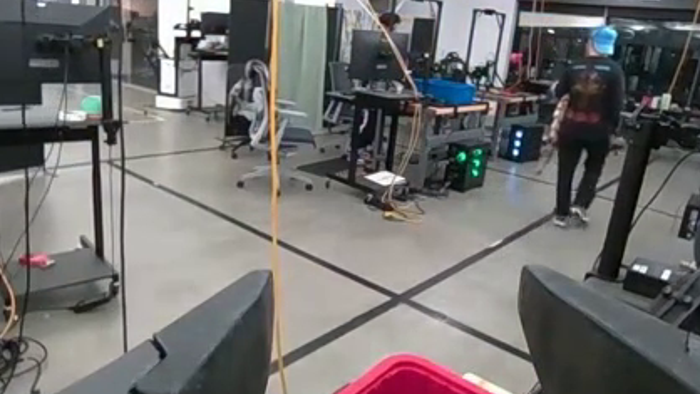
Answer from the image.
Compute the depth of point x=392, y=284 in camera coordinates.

3.195 m.

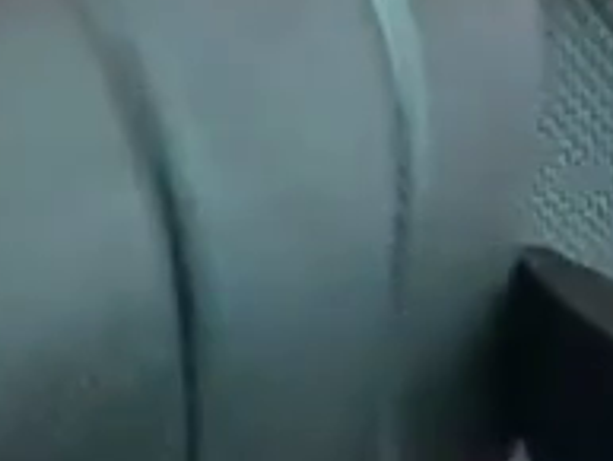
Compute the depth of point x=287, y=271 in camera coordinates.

0.083 m.

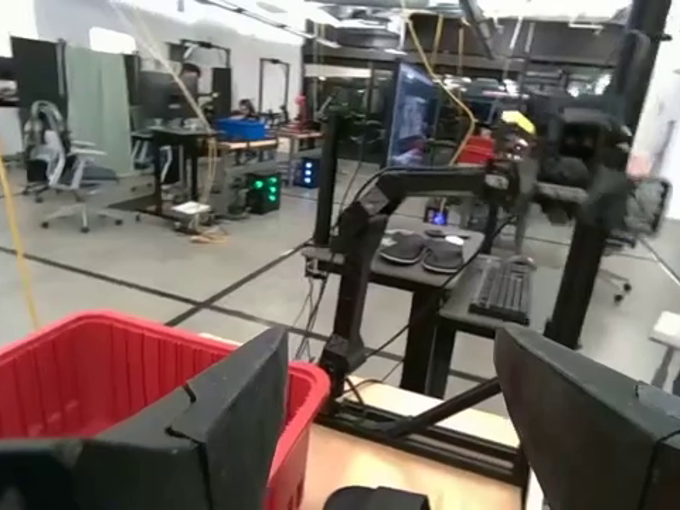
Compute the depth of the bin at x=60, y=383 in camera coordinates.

0.702 m.

